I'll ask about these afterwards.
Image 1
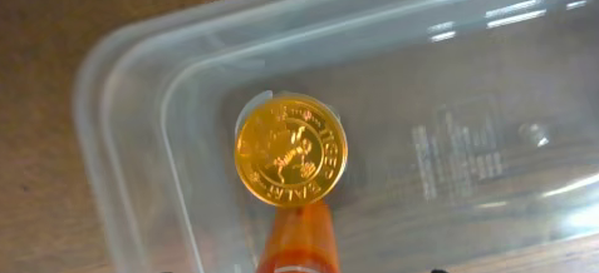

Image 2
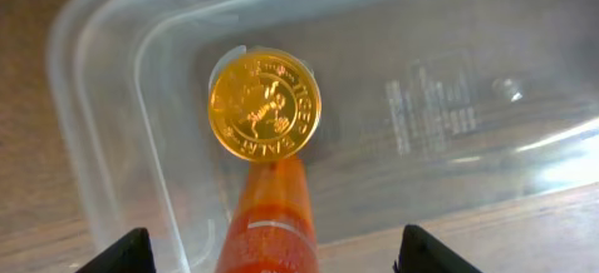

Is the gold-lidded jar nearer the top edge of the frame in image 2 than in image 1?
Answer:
Yes.
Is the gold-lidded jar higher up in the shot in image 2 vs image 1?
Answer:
Yes.
